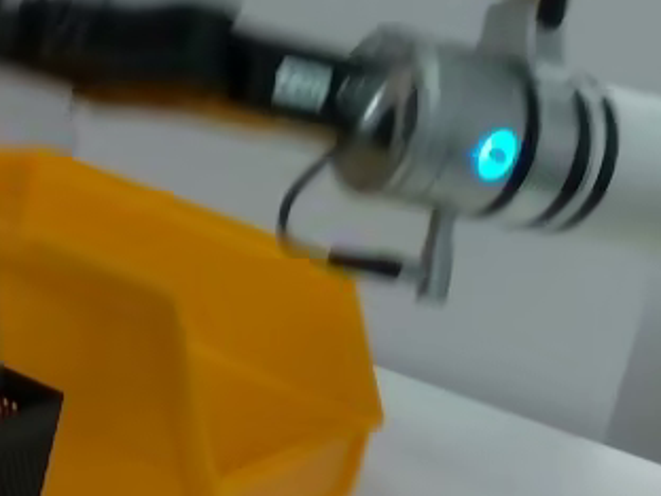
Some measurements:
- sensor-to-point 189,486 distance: 0.467 m
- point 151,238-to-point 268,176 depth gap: 0.276 m
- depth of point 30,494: 0.371 m
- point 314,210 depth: 0.886 m
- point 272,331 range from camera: 0.595 m
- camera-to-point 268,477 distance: 0.487 m
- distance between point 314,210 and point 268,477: 0.414 m
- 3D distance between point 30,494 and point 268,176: 0.534 m
